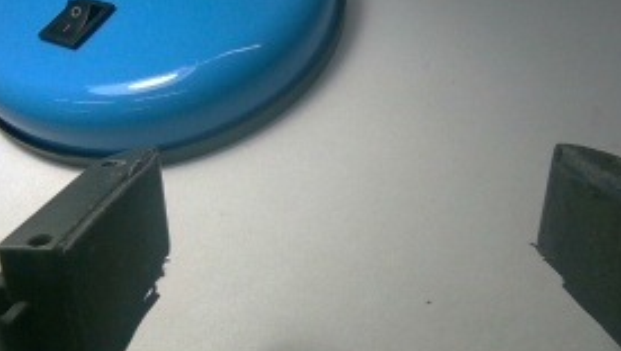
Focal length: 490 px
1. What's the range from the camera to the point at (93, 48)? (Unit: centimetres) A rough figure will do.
Around 15 cm
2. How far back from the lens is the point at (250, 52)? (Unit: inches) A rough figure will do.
Around 6 in
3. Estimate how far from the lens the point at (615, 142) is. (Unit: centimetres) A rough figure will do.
Around 15 cm
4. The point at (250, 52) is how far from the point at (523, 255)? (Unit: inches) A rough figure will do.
Around 4 in
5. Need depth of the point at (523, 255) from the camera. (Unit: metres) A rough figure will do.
Around 0.13 m
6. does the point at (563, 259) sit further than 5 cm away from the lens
Yes
